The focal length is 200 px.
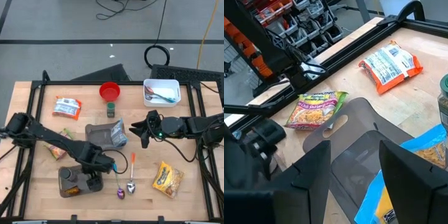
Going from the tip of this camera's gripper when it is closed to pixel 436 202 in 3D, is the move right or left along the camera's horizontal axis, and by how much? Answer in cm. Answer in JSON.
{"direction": "right", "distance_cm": 1.8}

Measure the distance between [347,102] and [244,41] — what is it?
2.261 metres

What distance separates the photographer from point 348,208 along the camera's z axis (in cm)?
31.8

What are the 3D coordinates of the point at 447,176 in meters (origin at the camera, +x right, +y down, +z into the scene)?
(0.036, 0.021, 0.065)

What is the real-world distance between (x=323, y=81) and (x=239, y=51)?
6.961ft

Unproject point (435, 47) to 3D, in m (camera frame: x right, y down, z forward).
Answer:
(0.246, -0.159, 0.495)

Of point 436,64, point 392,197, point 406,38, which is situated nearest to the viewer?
point 392,197

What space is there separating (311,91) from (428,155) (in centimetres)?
45.4

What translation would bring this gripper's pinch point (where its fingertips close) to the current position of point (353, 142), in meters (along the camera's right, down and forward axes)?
(0.025, 0.041, 0.288)

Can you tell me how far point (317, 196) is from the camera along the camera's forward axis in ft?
0.230

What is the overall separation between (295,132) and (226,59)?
2397 millimetres

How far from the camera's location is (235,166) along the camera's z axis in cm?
23.2

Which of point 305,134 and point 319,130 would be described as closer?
point 319,130

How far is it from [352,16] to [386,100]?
10.705 feet

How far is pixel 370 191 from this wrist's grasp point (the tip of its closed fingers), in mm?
95

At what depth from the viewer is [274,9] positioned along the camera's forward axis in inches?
76.73

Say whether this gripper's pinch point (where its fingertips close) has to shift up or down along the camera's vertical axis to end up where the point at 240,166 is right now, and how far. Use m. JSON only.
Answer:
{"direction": "down", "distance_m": 0.045}

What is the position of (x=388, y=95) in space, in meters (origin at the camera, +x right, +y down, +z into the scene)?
(0.117, -0.037, 0.455)

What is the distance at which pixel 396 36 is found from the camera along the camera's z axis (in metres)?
0.616

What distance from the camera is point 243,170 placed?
23.0 centimetres

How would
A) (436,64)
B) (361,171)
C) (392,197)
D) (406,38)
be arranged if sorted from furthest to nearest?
(406,38) > (436,64) > (361,171) > (392,197)

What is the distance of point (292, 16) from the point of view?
202.6 cm

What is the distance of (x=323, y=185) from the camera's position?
0.082 m

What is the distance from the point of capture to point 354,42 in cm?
66.9

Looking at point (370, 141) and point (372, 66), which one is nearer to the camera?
point (370, 141)

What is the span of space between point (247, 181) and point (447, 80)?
0.904 ft
